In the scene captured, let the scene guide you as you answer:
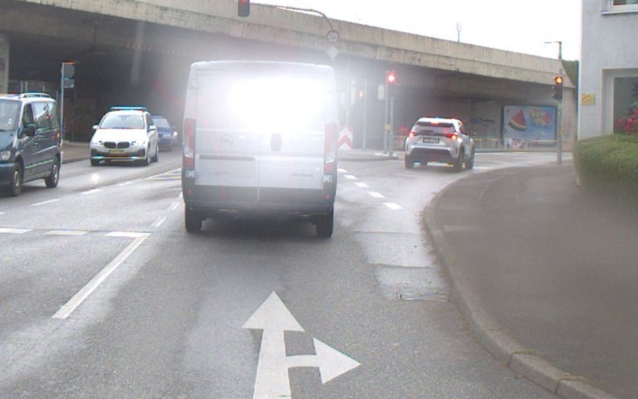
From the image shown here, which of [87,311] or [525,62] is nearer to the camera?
[87,311]

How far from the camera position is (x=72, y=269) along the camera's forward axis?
1200cm

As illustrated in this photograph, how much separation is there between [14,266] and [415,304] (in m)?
4.25

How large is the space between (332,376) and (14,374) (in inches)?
79.1

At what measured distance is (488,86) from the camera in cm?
8149

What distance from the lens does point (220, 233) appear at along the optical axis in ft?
51.2

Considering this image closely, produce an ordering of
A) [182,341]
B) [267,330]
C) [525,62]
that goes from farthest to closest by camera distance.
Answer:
1. [525,62]
2. [267,330]
3. [182,341]

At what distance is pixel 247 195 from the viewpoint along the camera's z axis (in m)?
15.1

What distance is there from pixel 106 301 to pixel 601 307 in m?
4.10

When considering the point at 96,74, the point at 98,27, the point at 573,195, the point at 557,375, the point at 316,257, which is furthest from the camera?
the point at 96,74

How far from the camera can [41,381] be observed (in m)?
7.12

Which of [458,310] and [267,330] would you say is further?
[458,310]

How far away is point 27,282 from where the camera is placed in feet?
35.9

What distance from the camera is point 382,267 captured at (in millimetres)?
13409

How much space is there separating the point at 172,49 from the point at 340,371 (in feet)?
168

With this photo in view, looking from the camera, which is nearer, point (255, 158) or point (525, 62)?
point (255, 158)

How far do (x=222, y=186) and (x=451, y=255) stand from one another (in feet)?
10.3

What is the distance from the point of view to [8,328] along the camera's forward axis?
8660 mm

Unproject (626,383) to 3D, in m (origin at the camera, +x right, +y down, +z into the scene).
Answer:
(1.81, 1.03, 7.29)

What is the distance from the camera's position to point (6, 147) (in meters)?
21.3

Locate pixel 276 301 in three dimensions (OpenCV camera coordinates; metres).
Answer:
(-0.38, 0.86, 10.49)

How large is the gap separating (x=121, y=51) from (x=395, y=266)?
45.7 m

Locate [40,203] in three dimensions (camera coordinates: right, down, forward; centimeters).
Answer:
(-481, 8, 1992)
